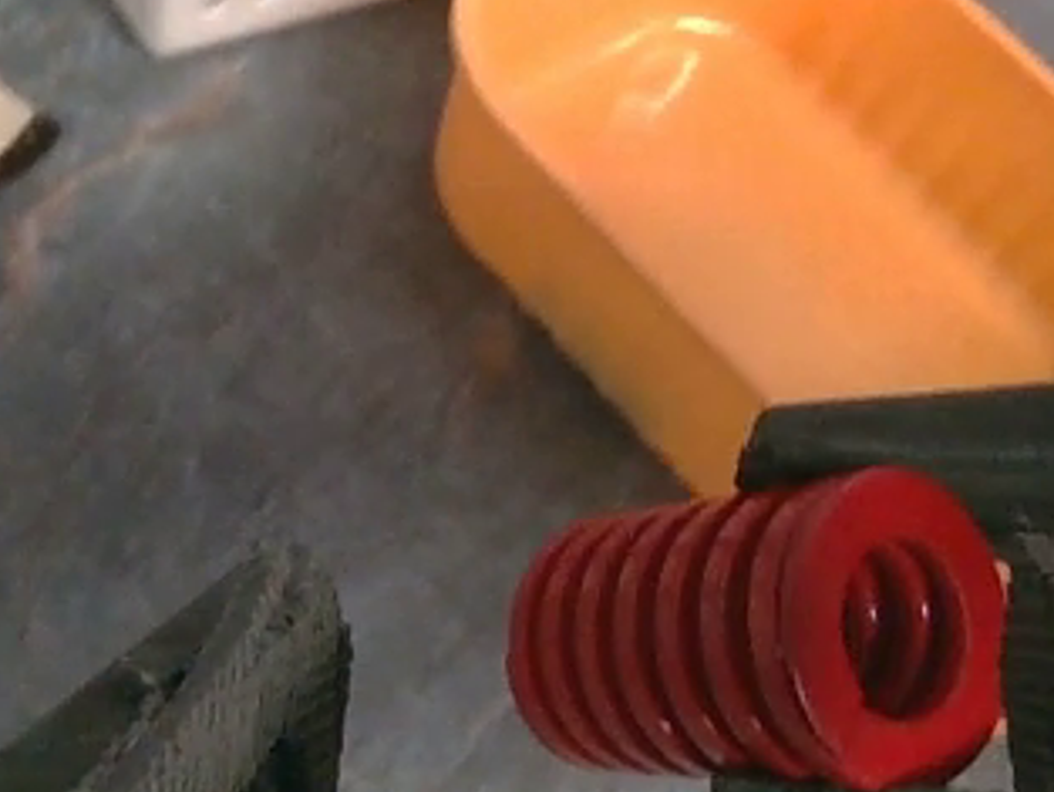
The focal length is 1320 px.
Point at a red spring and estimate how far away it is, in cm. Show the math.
Position in the image: (803, 635)
Edge pixels: (755, 497), (755, 770)
Size in pixels = 770 − 497 = 273 px
Physical size ≈ 2.4 cm
Depth = focal length × physical size ÷ size in pixels = 1320 × 2.4 ÷ 273 = 11.6 cm
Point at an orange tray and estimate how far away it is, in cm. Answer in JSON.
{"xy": [749, 153], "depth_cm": 41.4}
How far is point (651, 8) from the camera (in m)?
0.425
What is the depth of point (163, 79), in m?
0.344
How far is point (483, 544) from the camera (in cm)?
30.6
